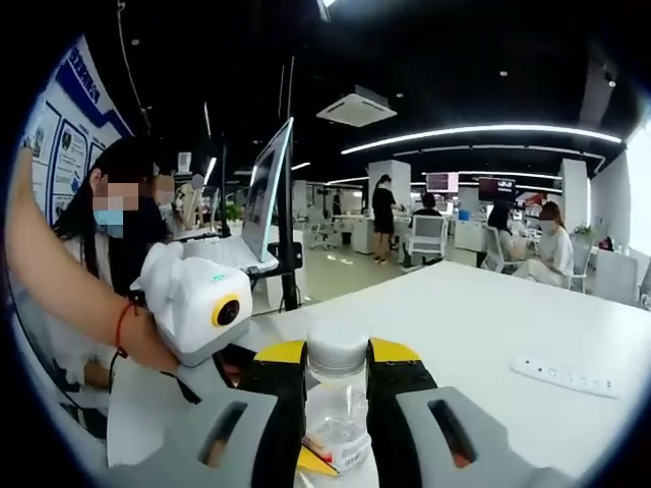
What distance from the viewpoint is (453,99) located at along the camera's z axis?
2.29m

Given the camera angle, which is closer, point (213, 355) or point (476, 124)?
point (213, 355)

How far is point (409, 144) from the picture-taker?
4804 mm

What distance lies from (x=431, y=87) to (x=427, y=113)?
819 mm

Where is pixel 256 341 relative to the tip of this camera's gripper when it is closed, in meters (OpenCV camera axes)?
(-0.082, 0.028, 0.041)

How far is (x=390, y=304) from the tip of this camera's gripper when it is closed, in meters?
0.42

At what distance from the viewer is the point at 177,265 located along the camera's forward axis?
4.58 inches

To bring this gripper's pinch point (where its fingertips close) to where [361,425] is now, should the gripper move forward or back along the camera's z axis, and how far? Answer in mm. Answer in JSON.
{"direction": "forward", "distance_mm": 58}

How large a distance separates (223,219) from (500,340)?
1440mm

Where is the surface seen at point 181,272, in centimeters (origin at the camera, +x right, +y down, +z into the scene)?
(-10.1, 1.7, 11.3)

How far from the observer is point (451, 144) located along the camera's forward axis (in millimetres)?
4248

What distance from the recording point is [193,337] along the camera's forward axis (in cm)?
10.5

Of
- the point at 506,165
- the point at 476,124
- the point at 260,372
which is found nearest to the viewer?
the point at 260,372

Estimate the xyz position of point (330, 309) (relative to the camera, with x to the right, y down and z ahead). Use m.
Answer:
(-0.014, 0.148, 0.494)

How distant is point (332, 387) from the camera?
252mm

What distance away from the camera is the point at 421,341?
13.92 inches

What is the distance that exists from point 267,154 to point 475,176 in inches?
230.84

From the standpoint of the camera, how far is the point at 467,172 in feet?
15.08

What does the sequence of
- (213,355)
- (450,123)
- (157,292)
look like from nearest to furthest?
(157,292), (213,355), (450,123)

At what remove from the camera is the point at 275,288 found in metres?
1.82

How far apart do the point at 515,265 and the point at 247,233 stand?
214.3 cm

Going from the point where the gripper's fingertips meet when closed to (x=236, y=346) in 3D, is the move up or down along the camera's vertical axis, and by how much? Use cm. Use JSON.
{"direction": "down", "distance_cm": 2.8}

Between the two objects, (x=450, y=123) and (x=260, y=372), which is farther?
(x=450, y=123)

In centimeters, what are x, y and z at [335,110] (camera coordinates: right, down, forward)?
(-1.2, -206.0, 275.3)

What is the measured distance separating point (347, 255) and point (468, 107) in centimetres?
358.4

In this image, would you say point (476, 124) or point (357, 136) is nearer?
point (476, 124)
